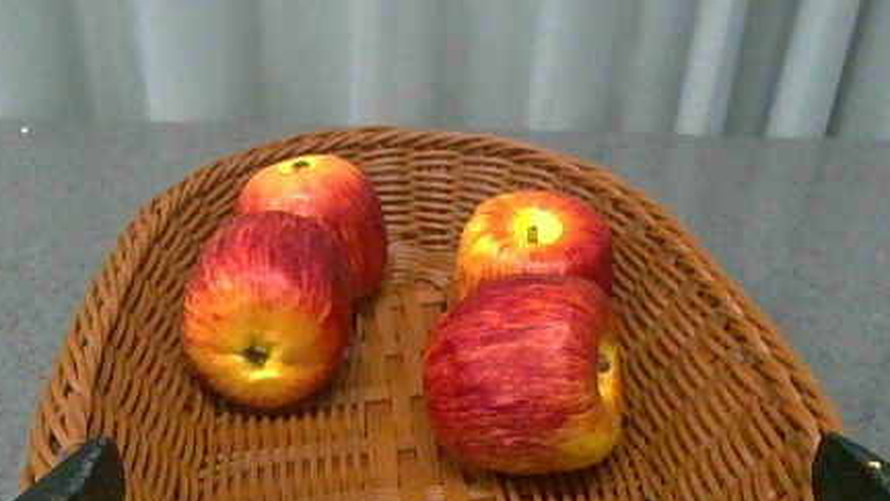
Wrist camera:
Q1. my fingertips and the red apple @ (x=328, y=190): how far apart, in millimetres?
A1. approximately 262 millimetres

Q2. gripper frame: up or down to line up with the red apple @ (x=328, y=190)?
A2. down

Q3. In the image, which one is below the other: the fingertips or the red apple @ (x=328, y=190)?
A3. the fingertips

